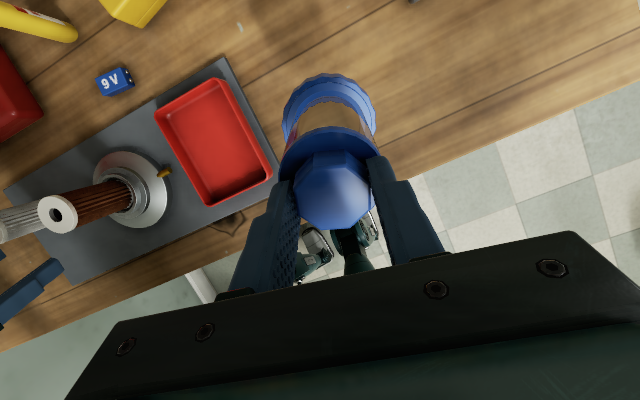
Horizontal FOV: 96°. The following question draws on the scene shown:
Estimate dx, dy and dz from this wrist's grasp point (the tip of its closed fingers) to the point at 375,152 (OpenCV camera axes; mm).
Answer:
(22, -16, -7)

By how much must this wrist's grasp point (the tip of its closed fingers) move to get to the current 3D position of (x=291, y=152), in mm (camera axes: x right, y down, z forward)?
(-21, -16, -6)

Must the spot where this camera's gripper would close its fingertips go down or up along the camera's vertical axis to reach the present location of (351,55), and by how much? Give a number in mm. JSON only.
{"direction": "up", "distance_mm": 184}

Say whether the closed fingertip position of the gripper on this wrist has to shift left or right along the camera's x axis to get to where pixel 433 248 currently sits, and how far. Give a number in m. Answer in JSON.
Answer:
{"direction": "right", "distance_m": 0.026}

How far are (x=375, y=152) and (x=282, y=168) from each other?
0.048 meters

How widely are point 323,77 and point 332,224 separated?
12.4 centimetres

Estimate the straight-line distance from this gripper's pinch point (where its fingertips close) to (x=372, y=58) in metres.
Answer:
0.298

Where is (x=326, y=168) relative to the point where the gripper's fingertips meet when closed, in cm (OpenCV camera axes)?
(-0.3, -0.7, -2.1)

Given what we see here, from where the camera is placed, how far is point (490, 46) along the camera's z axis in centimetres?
36.3

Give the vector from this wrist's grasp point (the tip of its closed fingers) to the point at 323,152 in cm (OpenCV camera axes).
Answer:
(-0.5, -1.6, -0.8)

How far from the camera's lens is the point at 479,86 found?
37.6 centimetres

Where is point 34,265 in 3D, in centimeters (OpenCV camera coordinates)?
(-53.7, 12.3, 54.5)

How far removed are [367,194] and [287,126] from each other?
0.396ft

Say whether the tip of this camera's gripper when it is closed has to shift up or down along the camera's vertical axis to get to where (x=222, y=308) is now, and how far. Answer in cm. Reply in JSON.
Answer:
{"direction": "down", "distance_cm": 3.4}

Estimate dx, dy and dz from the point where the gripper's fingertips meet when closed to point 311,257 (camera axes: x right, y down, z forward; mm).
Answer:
(-40, 233, 984)

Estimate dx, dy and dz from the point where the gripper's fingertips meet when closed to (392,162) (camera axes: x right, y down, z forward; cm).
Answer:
(9.8, -4.6, 26.3)

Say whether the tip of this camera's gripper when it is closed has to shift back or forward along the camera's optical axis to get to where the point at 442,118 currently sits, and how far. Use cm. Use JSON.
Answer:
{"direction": "forward", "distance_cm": 24.0}

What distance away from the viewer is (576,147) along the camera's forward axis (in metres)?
1.177

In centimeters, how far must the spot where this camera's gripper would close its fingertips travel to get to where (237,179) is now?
31.1

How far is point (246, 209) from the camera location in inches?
18.22
